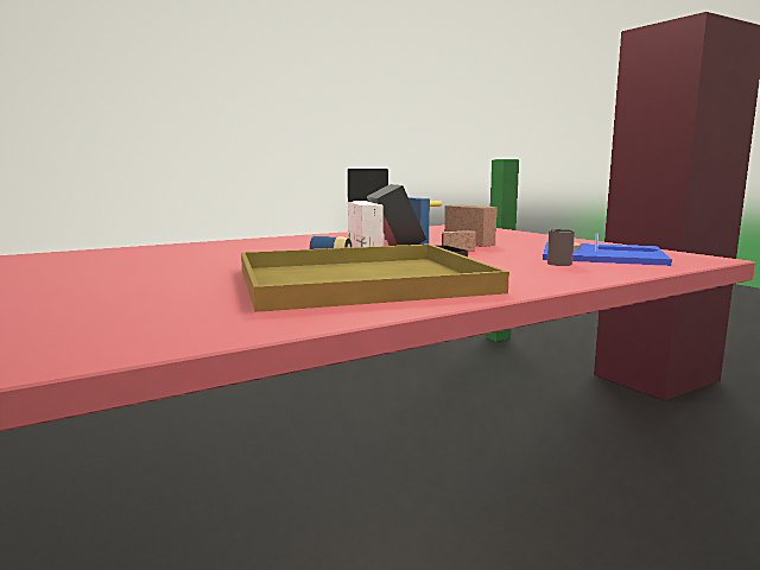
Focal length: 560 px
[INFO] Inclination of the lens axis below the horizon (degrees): 12
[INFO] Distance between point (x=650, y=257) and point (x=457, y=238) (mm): 298
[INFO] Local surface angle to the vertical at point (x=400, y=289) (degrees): 0
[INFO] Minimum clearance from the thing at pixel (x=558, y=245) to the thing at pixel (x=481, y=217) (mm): 180
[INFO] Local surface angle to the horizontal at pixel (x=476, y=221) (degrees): 90
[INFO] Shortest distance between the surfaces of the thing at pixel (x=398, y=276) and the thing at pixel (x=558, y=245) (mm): 155
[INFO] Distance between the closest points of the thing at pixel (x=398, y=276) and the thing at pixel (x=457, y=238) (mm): 90
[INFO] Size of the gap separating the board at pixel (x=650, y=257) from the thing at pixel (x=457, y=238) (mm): 114
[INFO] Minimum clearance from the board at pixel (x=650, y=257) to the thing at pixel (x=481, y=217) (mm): 89
